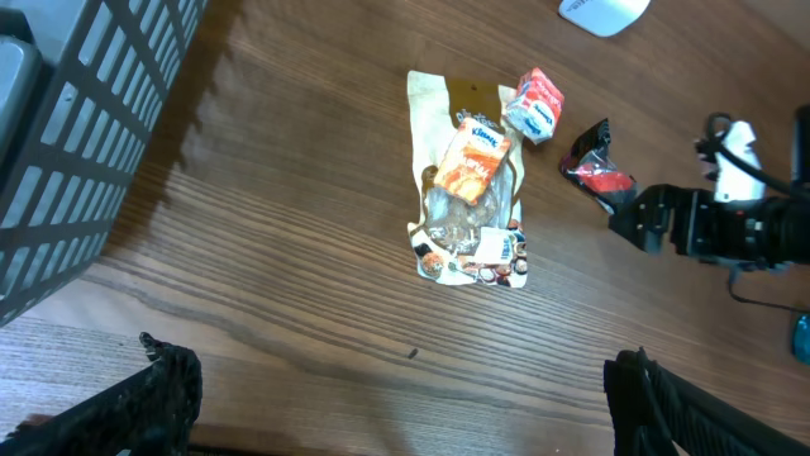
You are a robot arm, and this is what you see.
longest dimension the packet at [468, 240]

Approximately 22.2 centimeters.

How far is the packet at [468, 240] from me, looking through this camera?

Approximately 43.4 centimeters.

